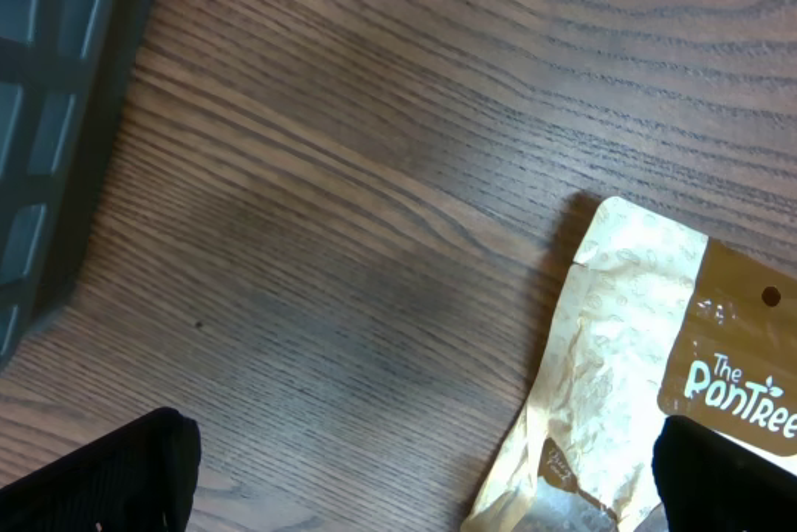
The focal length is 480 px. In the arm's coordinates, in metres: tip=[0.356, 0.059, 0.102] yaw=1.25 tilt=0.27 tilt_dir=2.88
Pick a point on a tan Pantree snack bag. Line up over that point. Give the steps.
Tan Pantree snack bag: at (692, 334)
Going straight down, the gripper lands at: (423, 297)
Gap right in the picture ≈ 0.098 m
Gap up in the picture ≈ -0.003 m
Picture right, in the arm's axes = (cos(yaw), sin(yaw)) = (cos(1.25), sin(1.25)) = (0.315, 0.949)
Picture up, in the arm's axes = (-sin(yaw), cos(yaw)) = (-0.949, 0.315)
Move = gap right * picture right + gap up * picture up = 0.098 * (0.315, 0.949) + (-0.003) * (-0.949, 0.315) = (0.034, 0.092) m
Goal = tip + move = (0.356, 0.059) + (0.034, 0.092) = (0.390, 0.151) m
Length of the move = sqrt(0.034^2 + 0.092^2) = 0.098 m
Lined up before the move (within 0.02 m)? 0.098 >= 0.02, so no
